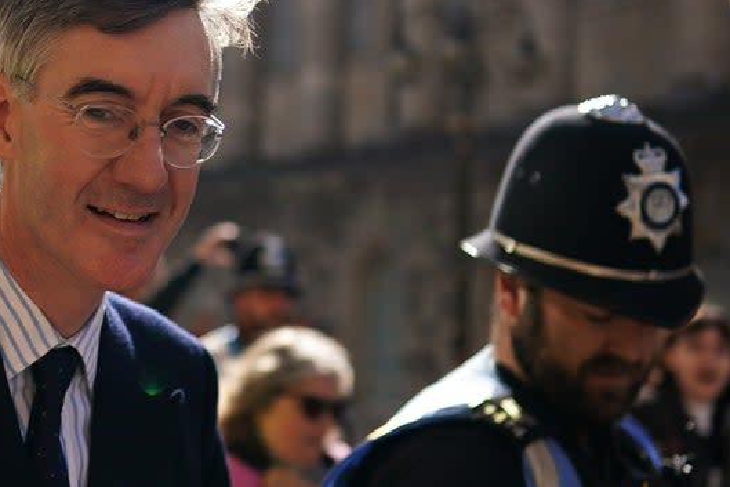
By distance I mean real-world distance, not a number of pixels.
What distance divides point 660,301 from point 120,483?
3.20 ft

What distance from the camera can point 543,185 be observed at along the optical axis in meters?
2.48

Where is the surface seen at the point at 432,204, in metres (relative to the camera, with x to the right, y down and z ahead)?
(1.13, -0.65, 24.47)

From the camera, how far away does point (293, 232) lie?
28.6 metres

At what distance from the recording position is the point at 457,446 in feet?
7.31

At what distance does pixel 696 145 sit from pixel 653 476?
56.3ft

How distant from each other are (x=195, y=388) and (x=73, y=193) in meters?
0.43

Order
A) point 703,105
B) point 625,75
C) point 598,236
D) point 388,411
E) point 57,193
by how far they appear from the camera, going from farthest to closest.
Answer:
point 388,411 → point 625,75 → point 703,105 → point 598,236 → point 57,193

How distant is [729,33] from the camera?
1914cm

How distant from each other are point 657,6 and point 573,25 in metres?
1.71

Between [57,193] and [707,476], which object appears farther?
[707,476]

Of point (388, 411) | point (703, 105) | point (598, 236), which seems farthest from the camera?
point (388, 411)

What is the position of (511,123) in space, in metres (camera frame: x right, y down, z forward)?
(2.31, -1.90, 22.98)

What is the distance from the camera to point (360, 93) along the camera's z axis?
28.5 meters

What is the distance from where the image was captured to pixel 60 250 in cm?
182

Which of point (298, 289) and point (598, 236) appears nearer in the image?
point (598, 236)

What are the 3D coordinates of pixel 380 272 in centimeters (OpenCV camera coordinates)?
(27, 53, 2666)

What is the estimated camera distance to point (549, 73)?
22468mm

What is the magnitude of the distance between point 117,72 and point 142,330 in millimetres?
458

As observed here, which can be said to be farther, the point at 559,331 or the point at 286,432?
the point at 286,432

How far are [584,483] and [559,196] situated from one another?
47 cm

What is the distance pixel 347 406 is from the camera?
187 inches

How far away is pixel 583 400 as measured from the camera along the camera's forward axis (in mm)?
2409
